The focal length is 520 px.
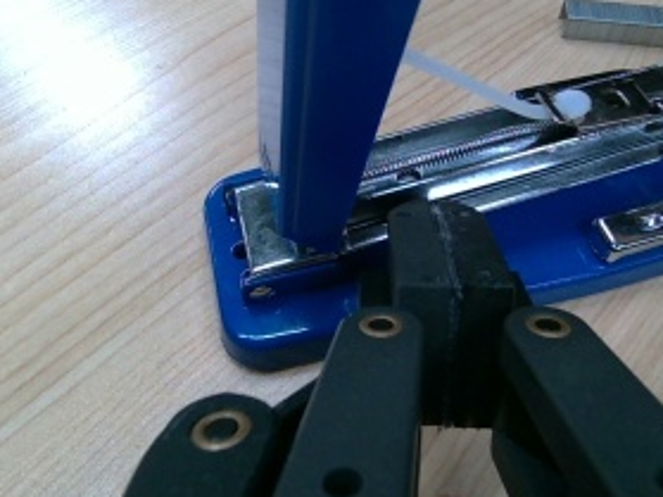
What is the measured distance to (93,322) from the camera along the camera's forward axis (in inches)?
4.79

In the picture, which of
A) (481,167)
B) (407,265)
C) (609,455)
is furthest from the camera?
(481,167)

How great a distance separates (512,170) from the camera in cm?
10.3

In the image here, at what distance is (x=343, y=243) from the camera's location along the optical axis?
0.097 metres

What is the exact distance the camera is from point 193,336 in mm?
118

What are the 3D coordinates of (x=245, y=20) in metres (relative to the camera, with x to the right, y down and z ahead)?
(-0.030, -0.081, 0.184)

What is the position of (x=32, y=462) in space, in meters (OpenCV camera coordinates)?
(-0.058, 0.041, 0.106)

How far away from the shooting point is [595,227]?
110mm

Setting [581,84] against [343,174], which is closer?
[343,174]

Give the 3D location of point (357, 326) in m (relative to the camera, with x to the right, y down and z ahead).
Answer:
(0.004, 0.010, 0.069)

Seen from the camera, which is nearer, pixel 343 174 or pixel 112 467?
pixel 343 174

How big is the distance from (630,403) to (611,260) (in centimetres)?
6.5

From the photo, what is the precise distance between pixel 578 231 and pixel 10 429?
0.127m

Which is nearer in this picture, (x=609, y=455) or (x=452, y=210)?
(x=609, y=455)

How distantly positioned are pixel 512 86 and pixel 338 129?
4.16 inches

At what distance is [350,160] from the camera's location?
0.255ft

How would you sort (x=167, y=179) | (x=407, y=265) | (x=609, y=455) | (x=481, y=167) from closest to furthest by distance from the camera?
(x=609, y=455) → (x=407, y=265) → (x=481, y=167) → (x=167, y=179)

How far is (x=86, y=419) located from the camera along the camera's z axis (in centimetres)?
10.9

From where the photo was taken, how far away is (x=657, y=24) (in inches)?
6.35

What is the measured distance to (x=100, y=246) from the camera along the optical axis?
0.437 ft

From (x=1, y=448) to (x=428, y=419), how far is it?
8.6 centimetres

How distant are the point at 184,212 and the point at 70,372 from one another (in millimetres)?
46
